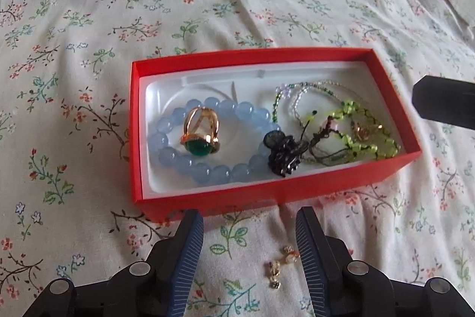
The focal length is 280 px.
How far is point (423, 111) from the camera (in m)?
0.10
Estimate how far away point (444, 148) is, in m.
0.24
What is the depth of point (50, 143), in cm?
17.3
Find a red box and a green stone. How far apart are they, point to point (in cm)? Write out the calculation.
Red box: at (248, 196), depth ≈ 15.0 cm
Green stone: at (198, 148), depth ≈ 15.4 cm
Offset in the image plane ≈ 3.8 cm
Depth offset = 15.4 − 15.0 = 0.4 cm
Distance = √(offset in the image plane² + depth offset²) = √(3.8² + 0.4²) = 3.8 cm
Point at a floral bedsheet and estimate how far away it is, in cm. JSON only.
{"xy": [47, 34], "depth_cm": 23.0}
